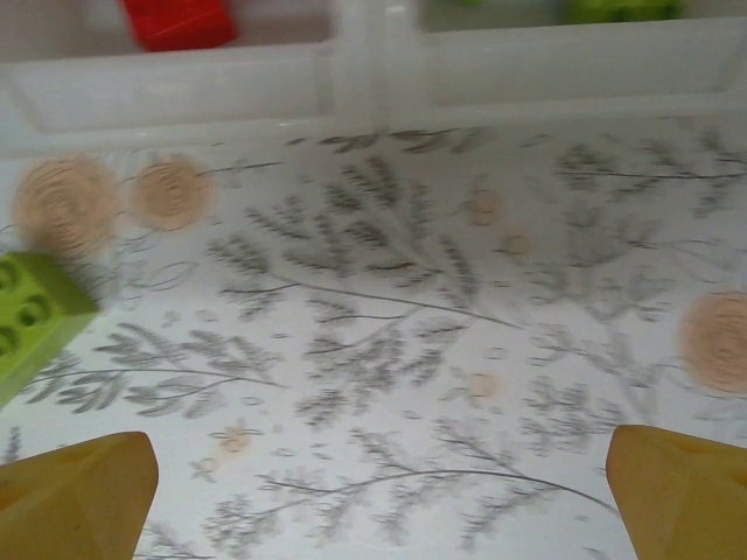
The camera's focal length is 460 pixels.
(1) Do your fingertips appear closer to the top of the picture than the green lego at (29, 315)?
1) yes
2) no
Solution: 2
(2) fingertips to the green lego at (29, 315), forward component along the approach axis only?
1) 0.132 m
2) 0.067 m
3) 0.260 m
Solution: 2
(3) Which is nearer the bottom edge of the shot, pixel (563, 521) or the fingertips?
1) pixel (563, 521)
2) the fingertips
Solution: 1
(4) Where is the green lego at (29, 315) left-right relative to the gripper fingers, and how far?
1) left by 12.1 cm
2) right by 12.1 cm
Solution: 1
